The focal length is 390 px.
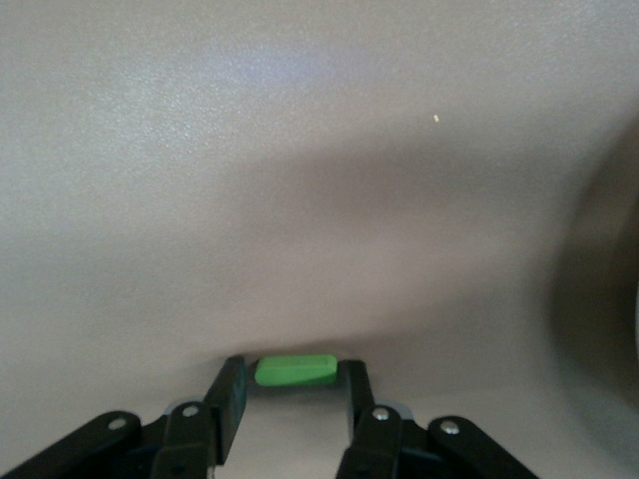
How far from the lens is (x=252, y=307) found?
151mm

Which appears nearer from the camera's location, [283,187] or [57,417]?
[283,187]

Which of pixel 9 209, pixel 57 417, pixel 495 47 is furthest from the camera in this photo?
pixel 57 417

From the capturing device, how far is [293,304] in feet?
0.491

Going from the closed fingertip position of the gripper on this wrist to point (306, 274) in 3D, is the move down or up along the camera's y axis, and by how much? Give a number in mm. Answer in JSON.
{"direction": "up", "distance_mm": 47}

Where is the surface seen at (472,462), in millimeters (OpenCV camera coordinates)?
(37, 54, 94)

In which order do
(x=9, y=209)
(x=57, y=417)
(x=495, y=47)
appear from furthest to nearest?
(x=57, y=417) > (x=9, y=209) > (x=495, y=47)

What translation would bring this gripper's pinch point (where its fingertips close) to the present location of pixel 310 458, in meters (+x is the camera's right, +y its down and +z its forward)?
(0.006, 0.035, 0.003)

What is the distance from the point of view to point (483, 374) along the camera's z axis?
6.00 inches

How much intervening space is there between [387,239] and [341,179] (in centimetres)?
2.8

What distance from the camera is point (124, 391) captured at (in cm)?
16.4

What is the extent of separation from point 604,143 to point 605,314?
63 millimetres

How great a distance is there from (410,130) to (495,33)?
1.57 inches

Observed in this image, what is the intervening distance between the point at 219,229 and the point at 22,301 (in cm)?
8.9

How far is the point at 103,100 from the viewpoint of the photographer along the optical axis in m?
0.135

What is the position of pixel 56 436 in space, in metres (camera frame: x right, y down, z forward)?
(-0.119, 0.088, 0.171)

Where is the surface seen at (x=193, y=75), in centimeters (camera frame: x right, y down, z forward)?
(-4.4, -5.7, 13.2)

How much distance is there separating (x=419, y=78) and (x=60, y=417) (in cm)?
20.2

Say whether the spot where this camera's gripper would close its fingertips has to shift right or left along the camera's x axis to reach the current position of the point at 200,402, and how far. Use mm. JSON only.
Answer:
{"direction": "left", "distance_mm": 28}

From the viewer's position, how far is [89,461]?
0.095m

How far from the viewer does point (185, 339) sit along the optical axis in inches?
6.14

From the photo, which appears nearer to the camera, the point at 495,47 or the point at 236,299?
the point at 495,47

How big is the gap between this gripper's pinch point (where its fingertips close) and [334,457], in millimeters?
38

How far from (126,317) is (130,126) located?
0.246 feet

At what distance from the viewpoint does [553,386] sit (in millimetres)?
151

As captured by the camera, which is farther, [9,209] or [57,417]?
[57,417]

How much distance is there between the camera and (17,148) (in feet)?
0.462
